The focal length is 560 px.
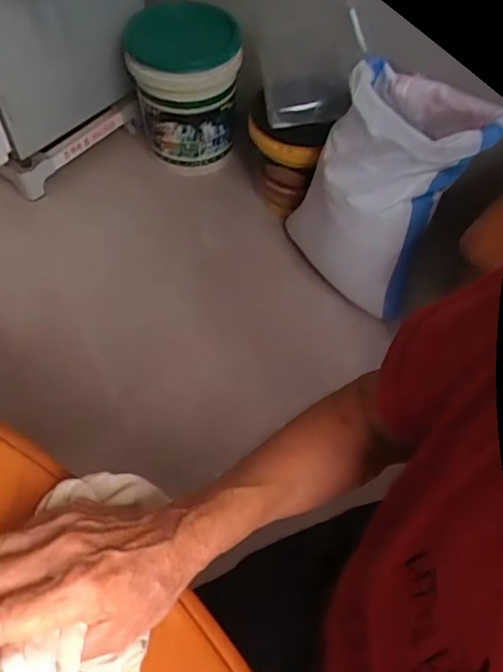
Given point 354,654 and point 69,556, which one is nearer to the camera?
point 69,556

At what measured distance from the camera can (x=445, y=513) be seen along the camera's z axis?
11.66 inches

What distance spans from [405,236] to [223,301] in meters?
0.569

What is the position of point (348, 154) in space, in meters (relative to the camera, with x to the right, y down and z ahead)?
(0.192, -0.361, 1.126)

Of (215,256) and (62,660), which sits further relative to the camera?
(215,256)

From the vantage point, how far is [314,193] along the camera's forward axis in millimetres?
1249

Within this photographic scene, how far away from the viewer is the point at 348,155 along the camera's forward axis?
3.676ft

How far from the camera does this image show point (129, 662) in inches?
12.35

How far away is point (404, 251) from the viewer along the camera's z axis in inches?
49.13

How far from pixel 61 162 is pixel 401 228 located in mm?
925

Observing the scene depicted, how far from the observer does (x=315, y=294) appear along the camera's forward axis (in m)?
1.595

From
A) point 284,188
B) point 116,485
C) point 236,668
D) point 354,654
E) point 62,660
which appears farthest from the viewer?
point 284,188

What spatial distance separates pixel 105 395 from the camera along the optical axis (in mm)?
1522

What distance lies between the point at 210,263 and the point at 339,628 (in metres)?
1.211

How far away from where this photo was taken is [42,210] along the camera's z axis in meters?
1.504

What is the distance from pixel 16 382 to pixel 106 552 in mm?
1288

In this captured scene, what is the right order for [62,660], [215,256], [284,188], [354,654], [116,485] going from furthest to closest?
[215,256], [284,188], [354,654], [116,485], [62,660]

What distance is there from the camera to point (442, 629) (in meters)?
0.291

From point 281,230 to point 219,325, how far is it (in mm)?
319

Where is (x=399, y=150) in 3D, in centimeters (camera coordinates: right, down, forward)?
(28.2, -35.3, 107.6)

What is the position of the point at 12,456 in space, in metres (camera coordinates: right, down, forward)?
(-0.164, 0.083, 0.386)

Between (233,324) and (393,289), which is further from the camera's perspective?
(233,324)

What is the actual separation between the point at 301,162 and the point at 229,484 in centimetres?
113.8
